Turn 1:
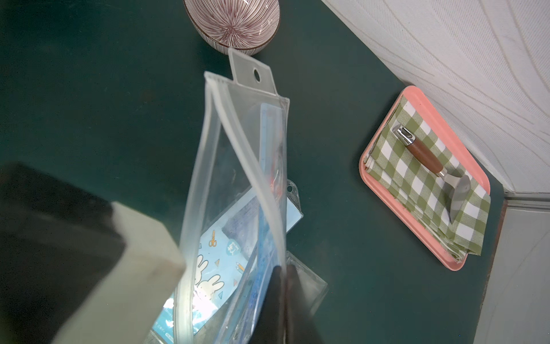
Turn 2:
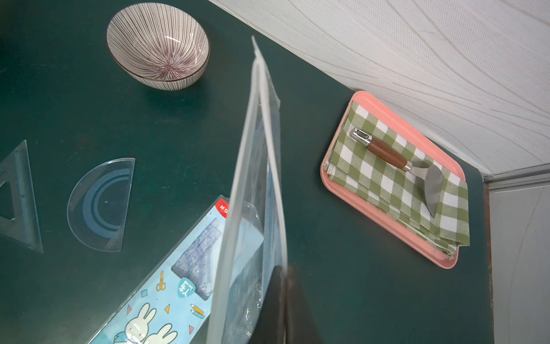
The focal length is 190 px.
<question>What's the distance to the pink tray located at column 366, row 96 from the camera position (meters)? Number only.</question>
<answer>0.400</answer>
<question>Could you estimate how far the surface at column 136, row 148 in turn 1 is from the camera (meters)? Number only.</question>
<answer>0.238</answer>
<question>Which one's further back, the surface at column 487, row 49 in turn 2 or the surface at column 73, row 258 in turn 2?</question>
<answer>surface at column 487, row 49 in turn 2</answer>
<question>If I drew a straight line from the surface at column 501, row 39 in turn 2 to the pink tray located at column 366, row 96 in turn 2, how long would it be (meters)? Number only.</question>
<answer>0.194</answer>
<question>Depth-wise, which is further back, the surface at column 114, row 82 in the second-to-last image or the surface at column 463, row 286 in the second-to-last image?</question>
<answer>surface at column 463, row 286 in the second-to-last image</answer>
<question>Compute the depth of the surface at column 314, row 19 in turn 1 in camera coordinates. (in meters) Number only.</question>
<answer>0.341</answer>
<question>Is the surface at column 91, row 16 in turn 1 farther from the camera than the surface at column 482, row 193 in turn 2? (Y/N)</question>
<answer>N</answer>
